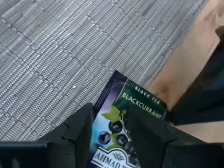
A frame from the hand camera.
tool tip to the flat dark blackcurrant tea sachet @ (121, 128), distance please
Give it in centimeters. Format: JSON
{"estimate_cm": 1.3}

